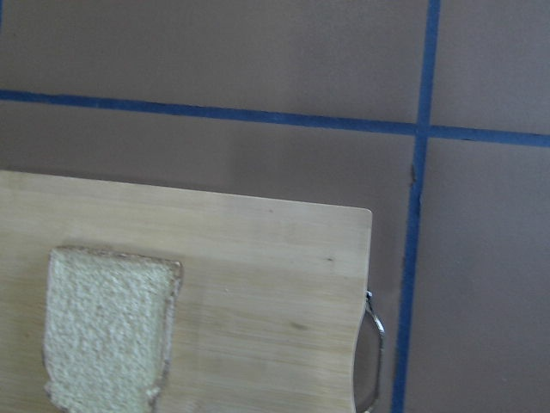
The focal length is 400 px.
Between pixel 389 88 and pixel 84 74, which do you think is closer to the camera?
pixel 389 88

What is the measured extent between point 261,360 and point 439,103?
25.9cm

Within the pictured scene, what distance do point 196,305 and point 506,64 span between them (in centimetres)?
32.7

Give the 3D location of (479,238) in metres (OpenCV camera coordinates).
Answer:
(0.166, 0.027, 0.323)

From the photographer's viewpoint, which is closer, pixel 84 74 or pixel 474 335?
pixel 474 335

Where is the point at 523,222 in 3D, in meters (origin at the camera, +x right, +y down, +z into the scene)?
(0.200, 0.014, 0.320)

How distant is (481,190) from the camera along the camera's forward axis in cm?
32.5

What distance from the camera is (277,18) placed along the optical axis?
13.89 inches

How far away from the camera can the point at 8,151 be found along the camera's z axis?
1.221 feet

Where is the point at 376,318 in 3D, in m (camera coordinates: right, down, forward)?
(0.082, 0.093, 0.325)

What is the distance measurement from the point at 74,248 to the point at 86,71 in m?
0.164

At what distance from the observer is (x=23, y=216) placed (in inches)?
14.06

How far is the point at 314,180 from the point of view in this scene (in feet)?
1.115

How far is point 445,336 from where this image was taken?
32.0 cm

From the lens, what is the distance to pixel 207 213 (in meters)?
0.339

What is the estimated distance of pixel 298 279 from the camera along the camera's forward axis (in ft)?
1.066

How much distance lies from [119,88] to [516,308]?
388 millimetres

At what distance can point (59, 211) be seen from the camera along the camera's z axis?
354 mm

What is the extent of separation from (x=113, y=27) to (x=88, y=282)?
0.233 m

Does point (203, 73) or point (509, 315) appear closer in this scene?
point (509, 315)

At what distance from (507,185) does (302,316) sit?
0.198m
